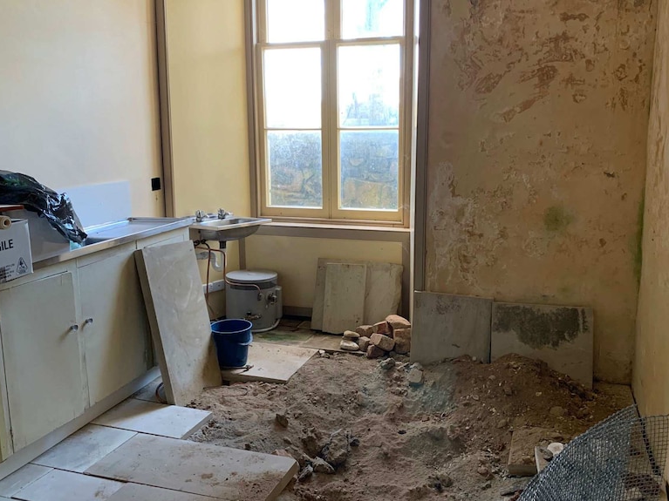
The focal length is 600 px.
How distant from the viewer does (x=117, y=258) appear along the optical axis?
317 centimetres

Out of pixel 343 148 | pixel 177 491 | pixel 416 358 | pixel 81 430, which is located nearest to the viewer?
pixel 177 491

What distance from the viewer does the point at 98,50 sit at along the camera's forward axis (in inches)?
140

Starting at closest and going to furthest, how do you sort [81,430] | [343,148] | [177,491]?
[177,491] → [81,430] → [343,148]

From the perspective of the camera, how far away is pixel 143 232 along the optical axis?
332 centimetres

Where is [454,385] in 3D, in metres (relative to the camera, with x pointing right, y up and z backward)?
(0.66, -0.74, -3.30)

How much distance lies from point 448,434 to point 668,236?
4.38 ft

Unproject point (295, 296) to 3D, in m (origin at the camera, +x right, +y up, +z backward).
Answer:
(-0.32, -0.37, -4.87)

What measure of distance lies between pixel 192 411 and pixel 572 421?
194cm

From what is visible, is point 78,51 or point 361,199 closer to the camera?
point 78,51

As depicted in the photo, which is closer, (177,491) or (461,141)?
(177,491)

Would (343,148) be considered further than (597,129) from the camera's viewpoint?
Yes

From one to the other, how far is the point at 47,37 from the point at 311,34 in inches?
82.3

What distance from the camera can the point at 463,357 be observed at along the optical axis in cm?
349

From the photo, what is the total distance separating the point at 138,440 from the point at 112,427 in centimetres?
22

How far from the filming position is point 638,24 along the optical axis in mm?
3046

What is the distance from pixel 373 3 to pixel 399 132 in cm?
98

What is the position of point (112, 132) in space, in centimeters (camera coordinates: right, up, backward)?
(-136, 72, -372)

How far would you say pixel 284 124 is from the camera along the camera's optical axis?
489 cm

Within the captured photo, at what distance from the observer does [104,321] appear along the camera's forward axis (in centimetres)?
309

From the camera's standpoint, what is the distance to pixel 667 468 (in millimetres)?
2227

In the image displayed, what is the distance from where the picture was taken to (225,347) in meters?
3.71

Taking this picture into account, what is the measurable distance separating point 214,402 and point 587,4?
291 centimetres
